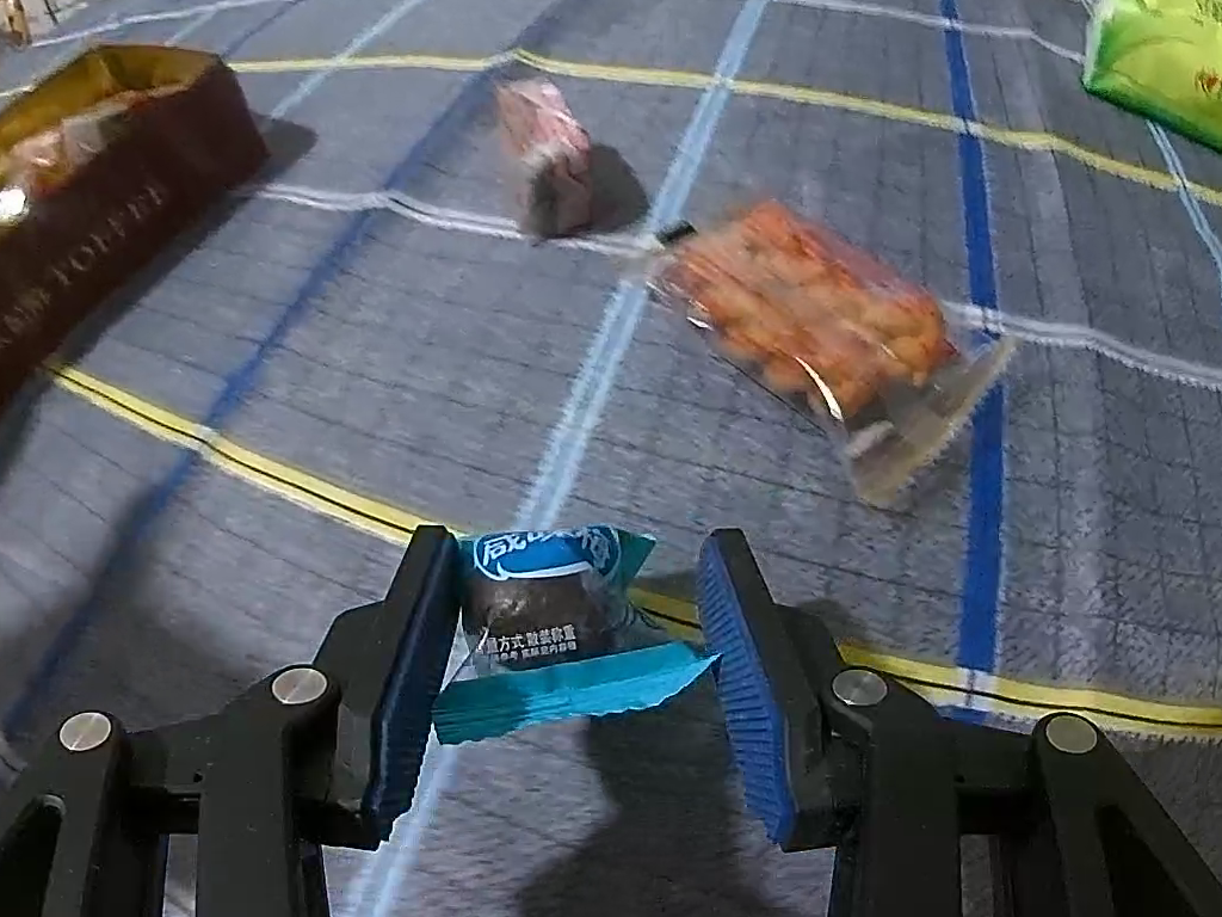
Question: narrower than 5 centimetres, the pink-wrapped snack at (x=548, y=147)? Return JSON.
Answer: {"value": true}

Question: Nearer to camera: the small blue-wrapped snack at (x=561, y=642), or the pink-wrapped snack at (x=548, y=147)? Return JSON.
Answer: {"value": "small blue-wrapped snack"}

